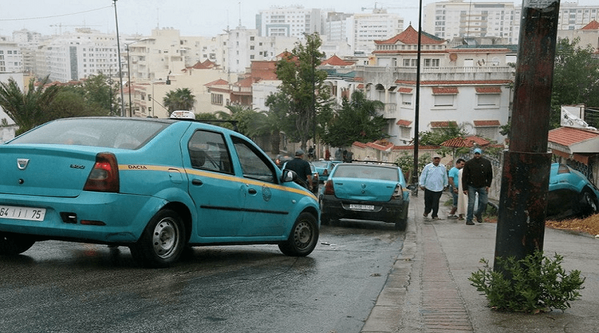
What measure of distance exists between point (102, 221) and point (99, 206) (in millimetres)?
136

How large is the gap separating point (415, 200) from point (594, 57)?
42053mm

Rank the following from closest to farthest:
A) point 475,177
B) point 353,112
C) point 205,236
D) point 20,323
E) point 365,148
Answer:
point 20,323, point 205,236, point 475,177, point 365,148, point 353,112

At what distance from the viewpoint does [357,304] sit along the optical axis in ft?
21.1

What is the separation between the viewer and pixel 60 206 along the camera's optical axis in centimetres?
663

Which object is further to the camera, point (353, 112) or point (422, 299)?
point (353, 112)

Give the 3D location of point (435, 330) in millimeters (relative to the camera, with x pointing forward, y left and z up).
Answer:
(5320, -974, -1169)

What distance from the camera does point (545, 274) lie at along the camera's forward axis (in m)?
5.49

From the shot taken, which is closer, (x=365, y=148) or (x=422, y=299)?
(x=422, y=299)

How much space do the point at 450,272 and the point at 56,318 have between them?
441cm

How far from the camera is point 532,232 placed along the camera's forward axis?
18.5 ft

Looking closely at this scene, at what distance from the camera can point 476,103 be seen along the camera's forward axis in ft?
203

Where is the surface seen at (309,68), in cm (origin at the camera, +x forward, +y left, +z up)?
(6775, -88, 894)

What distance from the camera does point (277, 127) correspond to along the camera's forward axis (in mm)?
74125

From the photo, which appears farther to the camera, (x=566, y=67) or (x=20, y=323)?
(x=566, y=67)

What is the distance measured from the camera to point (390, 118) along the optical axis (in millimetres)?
64125

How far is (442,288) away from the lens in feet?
22.9

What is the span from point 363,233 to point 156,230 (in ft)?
24.7

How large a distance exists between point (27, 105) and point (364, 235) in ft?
91.2

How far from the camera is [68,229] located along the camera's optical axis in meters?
6.63

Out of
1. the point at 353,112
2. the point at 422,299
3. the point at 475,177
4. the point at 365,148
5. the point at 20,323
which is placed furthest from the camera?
the point at 353,112

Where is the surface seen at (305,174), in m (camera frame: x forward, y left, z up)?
(15.27, -0.13, -0.16)

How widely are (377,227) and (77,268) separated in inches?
381
